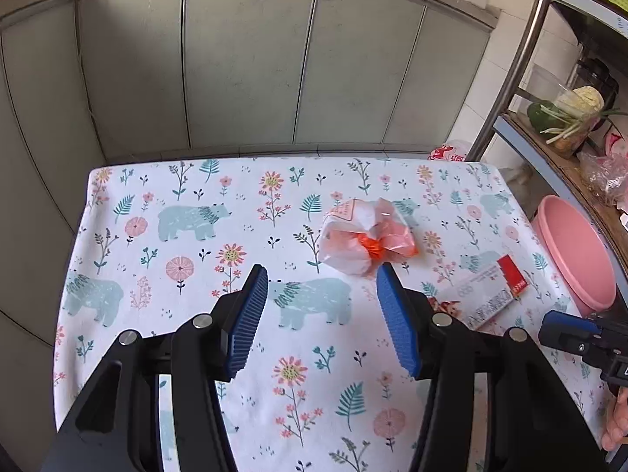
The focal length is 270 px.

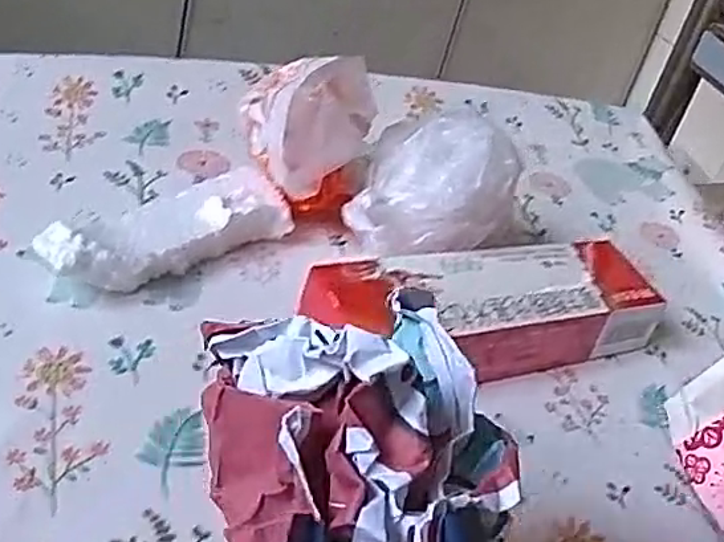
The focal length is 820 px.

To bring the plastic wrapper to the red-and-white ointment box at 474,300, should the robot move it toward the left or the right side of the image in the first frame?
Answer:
right
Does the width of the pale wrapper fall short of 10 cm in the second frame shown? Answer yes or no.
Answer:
yes
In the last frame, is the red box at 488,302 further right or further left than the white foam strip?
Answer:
right
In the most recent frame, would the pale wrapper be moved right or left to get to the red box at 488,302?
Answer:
right
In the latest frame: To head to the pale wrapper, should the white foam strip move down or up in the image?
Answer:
up
